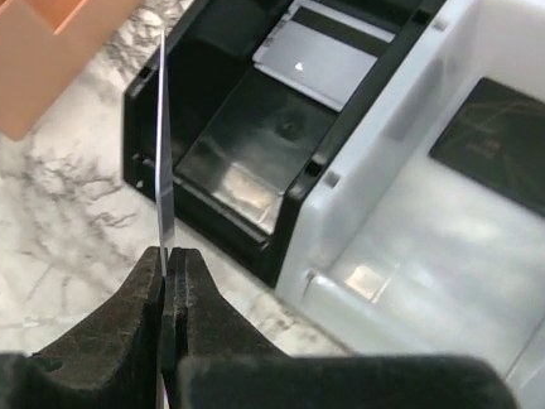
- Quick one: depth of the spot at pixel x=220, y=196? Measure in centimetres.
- 34.6 cm.
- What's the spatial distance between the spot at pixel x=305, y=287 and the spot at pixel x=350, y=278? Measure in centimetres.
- 4.5 cm.
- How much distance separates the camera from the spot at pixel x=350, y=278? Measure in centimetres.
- 31.3 cm.
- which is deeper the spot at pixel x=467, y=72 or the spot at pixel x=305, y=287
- The spot at pixel x=467, y=72.
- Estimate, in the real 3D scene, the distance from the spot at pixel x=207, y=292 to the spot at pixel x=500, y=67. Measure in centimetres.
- 25.5 cm.
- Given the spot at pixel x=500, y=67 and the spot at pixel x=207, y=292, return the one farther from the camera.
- The spot at pixel x=500, y=67.
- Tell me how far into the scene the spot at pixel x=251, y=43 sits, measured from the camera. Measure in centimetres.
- 35.3 cm.
